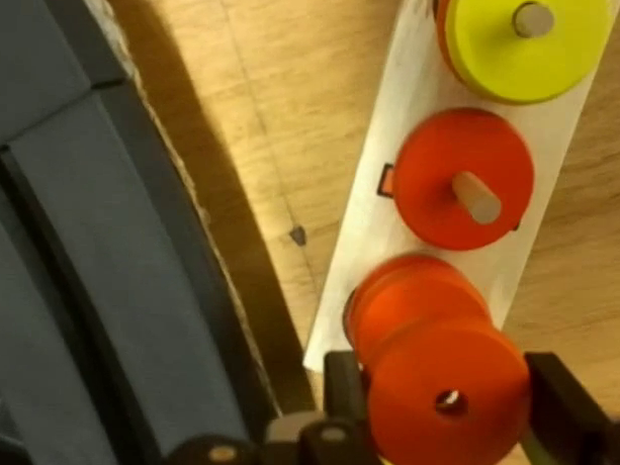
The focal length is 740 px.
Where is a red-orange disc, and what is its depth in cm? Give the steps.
Position in the image: (458, 167)
Edge pixels: (401, 217), (524, 141)
Apparent size = sqrt((524 - 401)^2 + (217 - 141)^2) = 145 px
Physical size ≈ 3.7 cm
Distance from the camera = focal length * physical size / apparent size = 740 * 3.7 / 145 = 18.9 cm
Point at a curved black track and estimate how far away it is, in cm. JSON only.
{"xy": [94, 197], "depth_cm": 17.0}
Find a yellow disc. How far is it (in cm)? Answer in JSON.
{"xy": [529, 15], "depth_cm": 16.5}
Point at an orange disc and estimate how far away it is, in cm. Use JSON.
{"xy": [453, 414], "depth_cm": 16.1}
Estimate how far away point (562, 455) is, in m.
0.145
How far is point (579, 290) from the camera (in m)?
0.228
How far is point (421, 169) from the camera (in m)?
0.192
